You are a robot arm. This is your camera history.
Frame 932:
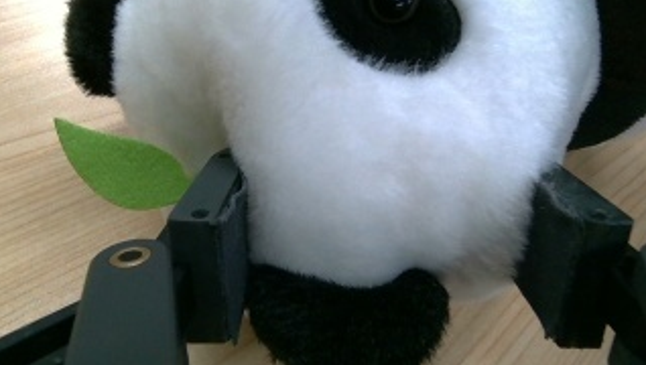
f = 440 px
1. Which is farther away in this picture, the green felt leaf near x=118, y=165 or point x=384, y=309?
The green felt leaf near x=118, y=165
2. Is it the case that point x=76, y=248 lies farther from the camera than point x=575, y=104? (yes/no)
Yes
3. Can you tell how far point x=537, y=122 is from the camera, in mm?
90 mm
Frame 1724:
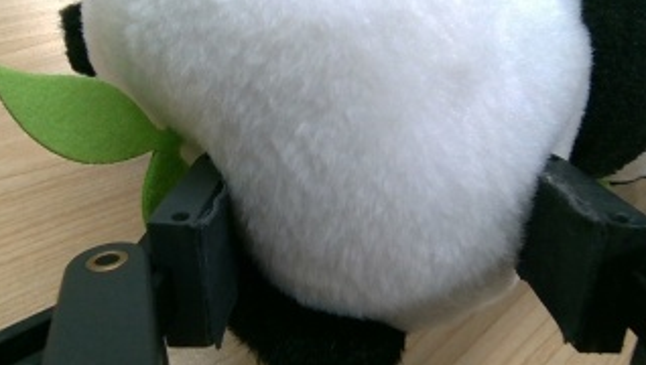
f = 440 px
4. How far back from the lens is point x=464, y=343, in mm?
146 mm
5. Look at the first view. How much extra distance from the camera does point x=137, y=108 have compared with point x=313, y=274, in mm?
24 mm
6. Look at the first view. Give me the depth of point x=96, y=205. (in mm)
147 mm
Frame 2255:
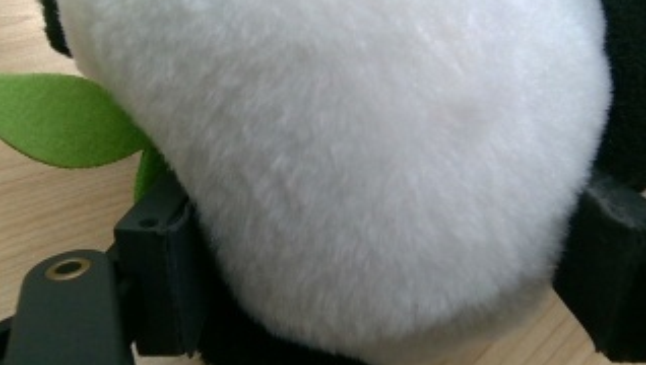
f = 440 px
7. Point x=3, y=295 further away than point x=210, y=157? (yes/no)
Yes
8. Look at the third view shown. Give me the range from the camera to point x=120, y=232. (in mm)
69 mm
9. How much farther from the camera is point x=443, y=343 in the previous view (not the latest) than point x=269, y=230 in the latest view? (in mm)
66 mm
